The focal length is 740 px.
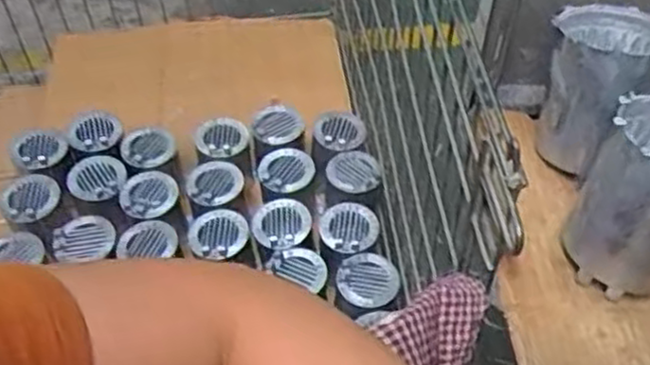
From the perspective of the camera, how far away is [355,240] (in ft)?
3.529

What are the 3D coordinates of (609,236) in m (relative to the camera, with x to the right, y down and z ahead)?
(0.199, 0.038, 0.511)

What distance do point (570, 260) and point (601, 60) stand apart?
0.150m

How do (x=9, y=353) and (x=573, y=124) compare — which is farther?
(x=573, y=124)

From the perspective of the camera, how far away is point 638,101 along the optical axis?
1.693ft

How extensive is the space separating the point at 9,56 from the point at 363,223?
102.9 centimetres

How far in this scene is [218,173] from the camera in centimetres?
114.7

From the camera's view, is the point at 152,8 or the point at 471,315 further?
the point at 152,8

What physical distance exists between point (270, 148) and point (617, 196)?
74.6cm

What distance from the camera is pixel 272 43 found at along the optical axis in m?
1.449

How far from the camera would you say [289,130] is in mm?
1216

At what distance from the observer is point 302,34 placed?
1.472 m

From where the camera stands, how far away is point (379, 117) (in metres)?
1.166

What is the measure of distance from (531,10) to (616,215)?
201 mm

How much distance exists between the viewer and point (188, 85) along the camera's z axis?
4.811 feet

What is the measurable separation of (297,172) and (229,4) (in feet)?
3.413

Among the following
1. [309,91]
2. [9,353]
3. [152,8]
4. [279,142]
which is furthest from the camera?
[152,8]

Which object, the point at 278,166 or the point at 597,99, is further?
the point at 278,166

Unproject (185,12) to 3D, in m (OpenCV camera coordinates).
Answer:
(-0.388, -0.473, 2.076)

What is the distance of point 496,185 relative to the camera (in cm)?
56.2

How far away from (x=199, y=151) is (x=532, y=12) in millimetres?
703

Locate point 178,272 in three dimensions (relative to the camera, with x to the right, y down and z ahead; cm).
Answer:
(-7.2, 4.4, 36.9)

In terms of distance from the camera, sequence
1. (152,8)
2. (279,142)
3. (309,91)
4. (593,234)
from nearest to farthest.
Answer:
(593,234)
(279,142)
(309,91)
(152,8)
